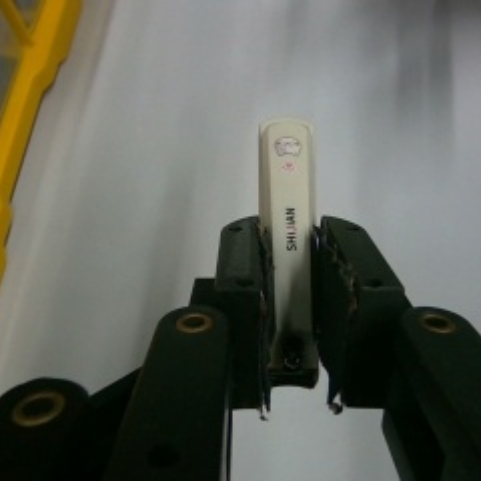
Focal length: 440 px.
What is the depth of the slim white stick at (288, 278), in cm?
9.6
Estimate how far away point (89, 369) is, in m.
0.234
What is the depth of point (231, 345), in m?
0.071
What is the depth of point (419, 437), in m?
0.065
